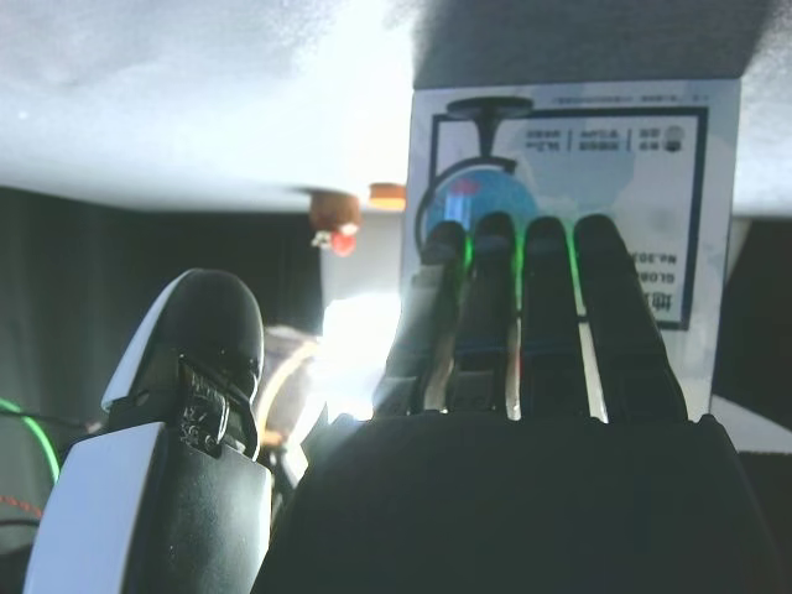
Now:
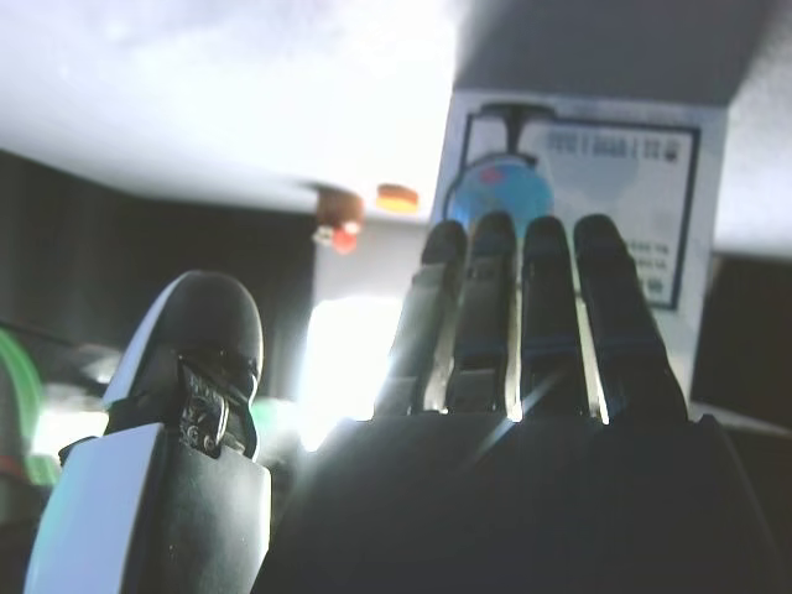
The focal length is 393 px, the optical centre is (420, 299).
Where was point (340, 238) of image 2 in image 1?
[339, 241]
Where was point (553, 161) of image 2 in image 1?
[535, 161]
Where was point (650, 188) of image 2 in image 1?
[649, 186]
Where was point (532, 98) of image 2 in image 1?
[506, 90]
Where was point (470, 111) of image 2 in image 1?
[436, 112]
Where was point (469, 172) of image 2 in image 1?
[440, 183]
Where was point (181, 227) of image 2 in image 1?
[187, 237]
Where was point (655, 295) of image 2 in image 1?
[660, 310]
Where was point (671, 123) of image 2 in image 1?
[671, 104]
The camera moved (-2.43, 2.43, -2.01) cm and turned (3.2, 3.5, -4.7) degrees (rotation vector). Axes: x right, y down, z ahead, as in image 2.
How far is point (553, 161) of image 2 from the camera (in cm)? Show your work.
Match in image 1: (535, 161)
Lens distortion: small
With the camera's turn undone = (535, 161) rotated by (-3.2, -3.5, 4.7) degrees = (517, 196)
Parallax in x = 517 - 553 = -36 px
Pixels from centre = 517 - 420 = 97 px
Depth = (focal length * move right - pixels from centre * move ahead) / parallax = (393 * (-2.43) - 97 * (-2.01)) / (-36) = (-954.99 - (-194.97)) / (-36) = -760.02 / (-36) = 21.1 cm
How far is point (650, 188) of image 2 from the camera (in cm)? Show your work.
Match in image 1: (649, 186)
Lens distortion: small
With the camera's turn undone = (649, 186) rotated by (-3.2, -3.5, 4.7) degrees = (622, 230)
Parallax in y = 230 - 188 = 42 px
Pixels from centre = 230 - 299 = -69 px
Depth = (focal length * move down - pixels from centre * move ahead) / parallax = (393 * 2.43 - (-69) * (-2.01)) / 42 = (954.99 - 138.69) / 42 = 816.3 / 42 = 19.4 cm
